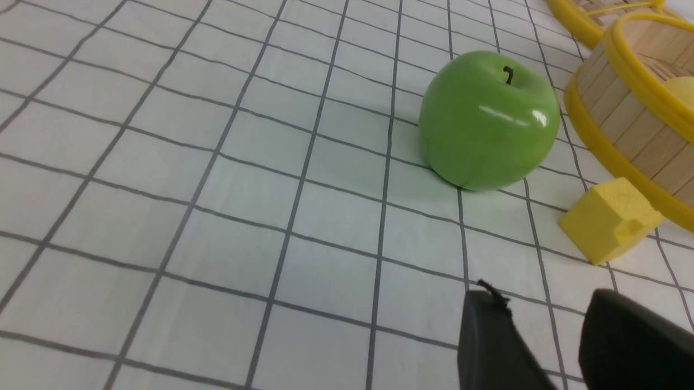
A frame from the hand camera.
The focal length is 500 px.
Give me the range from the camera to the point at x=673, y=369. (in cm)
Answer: Around 8.7 centimeters.
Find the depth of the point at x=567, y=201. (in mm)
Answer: I'd say 334 millimeters.
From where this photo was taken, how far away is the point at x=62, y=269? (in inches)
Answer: That's 8.0 inches.
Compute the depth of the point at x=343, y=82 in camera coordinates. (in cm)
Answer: Around 34.9 centimeters.
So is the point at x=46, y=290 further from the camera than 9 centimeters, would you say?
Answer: Yes
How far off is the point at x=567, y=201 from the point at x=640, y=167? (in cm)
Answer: About 7.1 centimeters apart.
